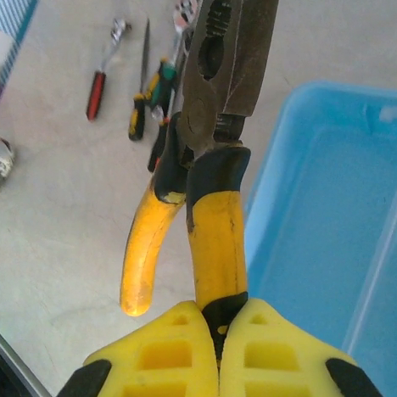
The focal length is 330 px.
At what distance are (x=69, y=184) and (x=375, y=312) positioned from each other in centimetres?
40.0

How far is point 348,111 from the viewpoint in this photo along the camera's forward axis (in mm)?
255

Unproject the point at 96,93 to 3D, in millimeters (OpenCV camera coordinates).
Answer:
(-136, -139, 448)

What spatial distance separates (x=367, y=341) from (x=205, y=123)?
9.88 inches

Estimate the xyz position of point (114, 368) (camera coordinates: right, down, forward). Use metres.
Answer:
(-0.015, 0.031, 0.061)

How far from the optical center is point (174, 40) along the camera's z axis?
41.5 cm

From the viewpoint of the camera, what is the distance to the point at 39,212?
49.6 centimetres

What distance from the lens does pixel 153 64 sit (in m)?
0.43

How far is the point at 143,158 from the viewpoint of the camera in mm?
409

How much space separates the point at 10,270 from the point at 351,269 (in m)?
0.47

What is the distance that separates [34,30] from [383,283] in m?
0.66

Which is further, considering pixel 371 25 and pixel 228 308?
pixel 371 25

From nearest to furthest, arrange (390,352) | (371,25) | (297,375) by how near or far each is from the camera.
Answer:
1. (297,375)
2. (390,352)
3. (371,25)

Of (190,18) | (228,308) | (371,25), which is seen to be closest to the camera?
(228,308)

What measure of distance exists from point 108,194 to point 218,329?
1.229 feet

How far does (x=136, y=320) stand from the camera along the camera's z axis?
37.5 centimetres

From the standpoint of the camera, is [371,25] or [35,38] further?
[35,38]

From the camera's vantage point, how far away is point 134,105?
1.356ft

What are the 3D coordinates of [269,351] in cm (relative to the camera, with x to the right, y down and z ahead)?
(1.5, 3.2, 7.0)

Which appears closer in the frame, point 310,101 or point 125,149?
point 310,101

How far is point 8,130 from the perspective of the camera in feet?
1.89

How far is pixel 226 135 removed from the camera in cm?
8.3

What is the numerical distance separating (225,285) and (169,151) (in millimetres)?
44
